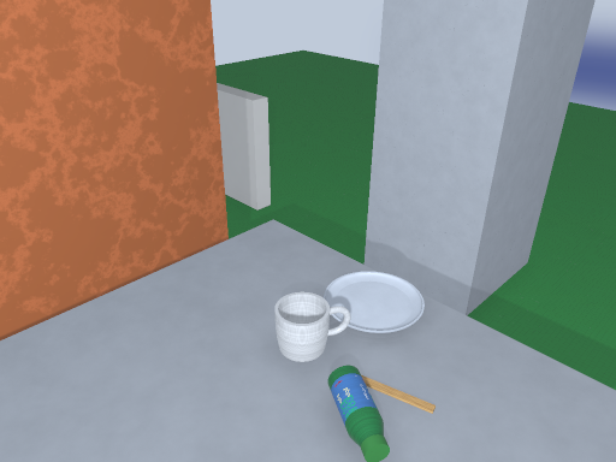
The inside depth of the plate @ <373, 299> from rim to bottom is 9 millimeters.
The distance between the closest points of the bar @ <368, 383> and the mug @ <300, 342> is 38 millimeters.
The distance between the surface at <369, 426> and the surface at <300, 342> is 160 millimeters.
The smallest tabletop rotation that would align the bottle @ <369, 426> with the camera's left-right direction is 75°.
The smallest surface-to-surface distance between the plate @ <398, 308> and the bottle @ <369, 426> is 103 millimeters.
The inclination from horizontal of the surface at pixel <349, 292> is 0°.
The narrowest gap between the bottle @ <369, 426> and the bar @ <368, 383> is 11 millimeters.
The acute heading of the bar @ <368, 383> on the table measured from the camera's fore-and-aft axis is 60°.
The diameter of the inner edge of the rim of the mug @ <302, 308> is 67 millimeters.
